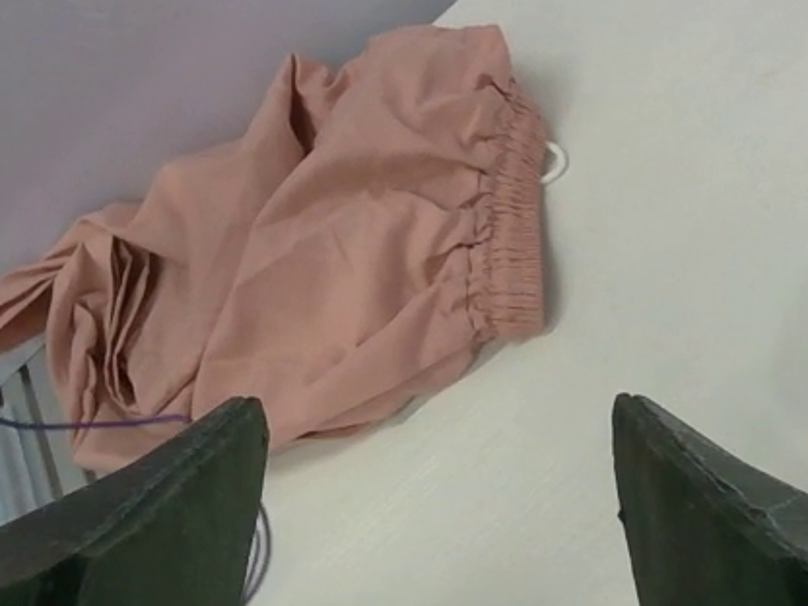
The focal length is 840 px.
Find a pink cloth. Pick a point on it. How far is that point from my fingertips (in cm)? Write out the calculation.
Where the fingertips would meet: at (433, 410), depth ≈ 15.0 cm
Pink cloth: at (305, 282), depth ≈ 49.3 cm
Forward = object depth − fingertip depth = 49.3 − 15.0 = 34.3 cm
Right of the fingertips ≈ -7.9 cm
Down from the fingertips ≈ -3.6 cm
Straight-line distance = √(forward² + right² + down²) = √(34.3² + (-7.9)² + (-3.6)²) = 35.4 cm
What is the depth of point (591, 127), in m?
0.513
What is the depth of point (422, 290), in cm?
47.9
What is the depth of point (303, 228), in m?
0.490
